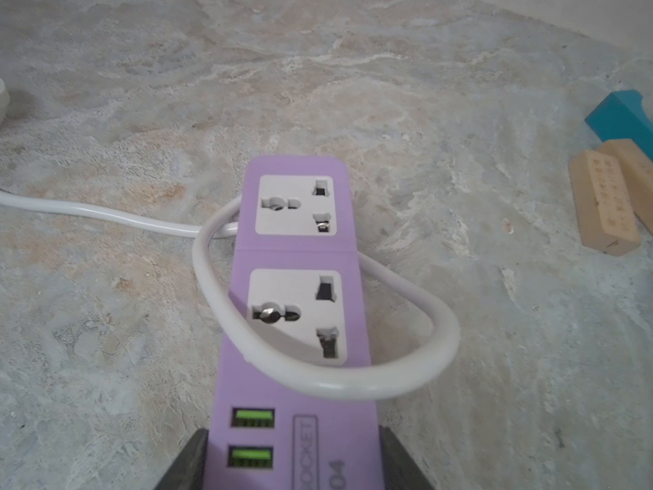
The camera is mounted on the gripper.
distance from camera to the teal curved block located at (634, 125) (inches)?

10.8 in

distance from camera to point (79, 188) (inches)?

7.2 in

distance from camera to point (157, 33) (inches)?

11.1 in

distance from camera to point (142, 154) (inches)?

8.1 in

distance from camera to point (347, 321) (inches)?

4.0 in

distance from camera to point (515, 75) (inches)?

13.1 in

